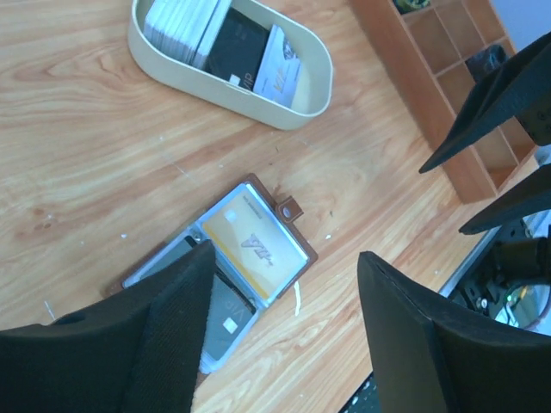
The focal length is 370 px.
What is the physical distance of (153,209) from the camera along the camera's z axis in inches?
12.00

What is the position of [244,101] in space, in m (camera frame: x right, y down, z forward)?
(-0.027, -0.094, 0.335)

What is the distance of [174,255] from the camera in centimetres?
28.7

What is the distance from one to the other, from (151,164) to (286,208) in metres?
0.12

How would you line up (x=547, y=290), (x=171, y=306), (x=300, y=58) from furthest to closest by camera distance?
1. (x=547, y=290)
2. (x=300, y=58)
3. (x=171, y=306)

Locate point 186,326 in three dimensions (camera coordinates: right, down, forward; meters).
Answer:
(-0.026, 0.036, 0.110)

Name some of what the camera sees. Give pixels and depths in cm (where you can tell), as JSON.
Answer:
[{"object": "white plastic card", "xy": [279, 73], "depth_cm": 37.0}, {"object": "cream oval tin tray", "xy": [296, 112]}]

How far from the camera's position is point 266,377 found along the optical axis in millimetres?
316

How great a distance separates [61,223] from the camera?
0.27m

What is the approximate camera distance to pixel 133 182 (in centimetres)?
30.2

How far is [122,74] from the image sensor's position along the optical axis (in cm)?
31.9

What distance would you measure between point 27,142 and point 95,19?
4.90 inches

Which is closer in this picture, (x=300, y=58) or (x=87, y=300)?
(x=87, y=300)

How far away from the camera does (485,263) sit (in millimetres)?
485

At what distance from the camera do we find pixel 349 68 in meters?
0.46

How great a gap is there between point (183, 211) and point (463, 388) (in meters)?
0.28

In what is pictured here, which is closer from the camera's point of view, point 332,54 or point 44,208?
point 44,208

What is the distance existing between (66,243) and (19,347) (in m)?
0.26
